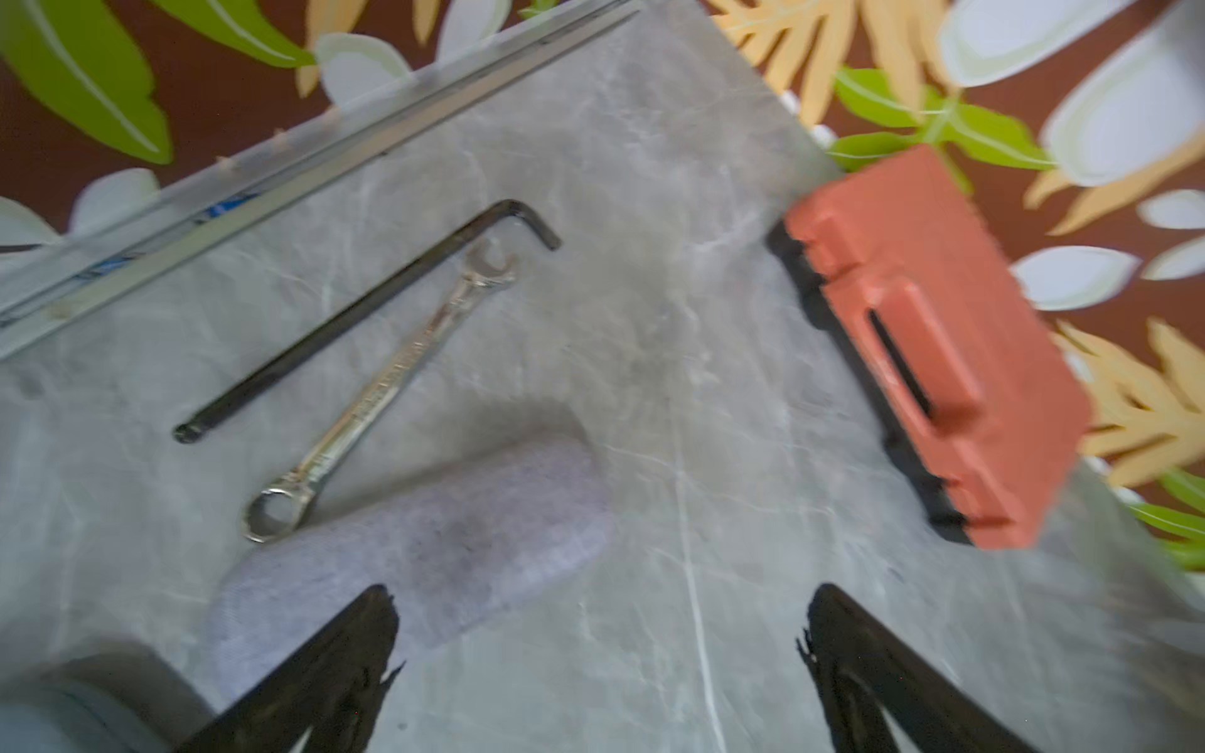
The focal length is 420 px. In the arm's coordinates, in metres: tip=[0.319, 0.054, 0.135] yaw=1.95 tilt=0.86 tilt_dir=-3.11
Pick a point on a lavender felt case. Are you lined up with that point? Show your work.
Lavender felt case: pixel (417, 541)
Going straight down, the gripper lands at: (519, 571)
Gap right in the image ≈ -0.041 m
Gap up in the image ≈ 0.012 m
Image right, in the arm's axes = (cos(yaw), sin(yaw)) = (cos(1.95), sin(1.95)) = (-0.370, 0.929)
Image up, in the arm's axes = (-sin(yaw), cos(yaw)) = (-0.929, -0.370)
Move = gap right × image right + gap up × image up = -0.041 × (-0.370, 0.929) + 0.012 × (-0.929, -0.370) = (0.004, -0.043) m
Target = tip + move = (0.319, 0.054) + (0.004, -0.043) = (0.323, 0.011) m
Length of the move = √(0.004² + (-0.043)²) = 0.043 m
Lined up (within 0.02 m)? 0.043 ≥ 0.02, so no
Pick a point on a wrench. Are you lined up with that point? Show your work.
Wrench: pixel (385, 391)
Going straight down, the gripper lands at: (519, 571)
Gap right in the image ≈ -0.064 m
Gap up in the image ≈ 0.076 m
Image right, in the arm's axes = (cos(yaw), sin(yaw)) = (cos(1.95), sin(1.95)) = (-0.370, 0.929)
Image up, in the arm's axes = (-sin(yaw), cos(yaw)) = (-0.929, -0.370)
Move = gap right × image right + gap up × image up = -0.064 × (-0.370, 0.929) + 0.076 × (-0.929, -0.370) = (-0.047, -0.088) m
Target = tip + move = (0.319, 0.054) + (-0.047, -0.088) = (0.272, -0.034) m
Length of the move = √((-0.047)² + (-0.088)²) = 0.100 m
Lined up (within 0.02 m)? 0.100 ≥ 0.02, so no
